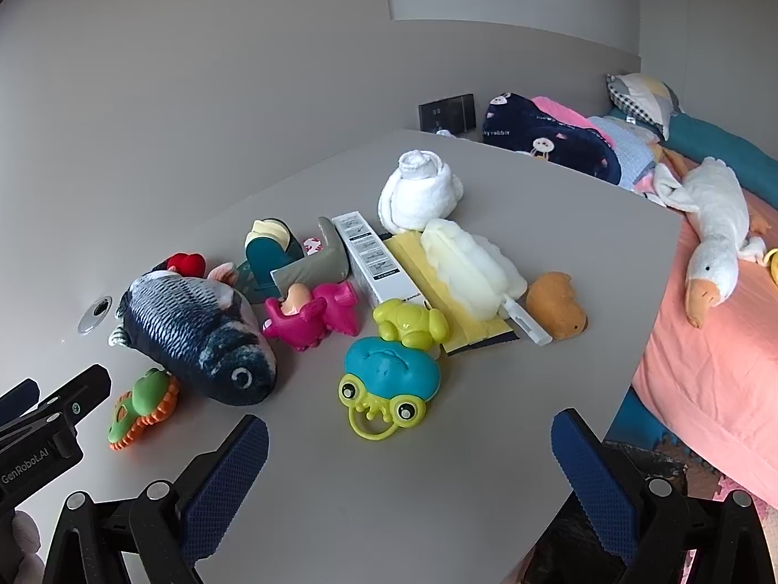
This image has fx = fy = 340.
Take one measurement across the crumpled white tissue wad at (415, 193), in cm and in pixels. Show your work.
Physical size ≈ 6.2 cm
Edge pixels: (387, 178), (450, 213)
Apparent size = √((450 - 387)² + (213 - 178)²) = 72 px
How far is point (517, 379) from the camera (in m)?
0.198
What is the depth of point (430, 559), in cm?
13.4
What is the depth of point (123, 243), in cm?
32.2
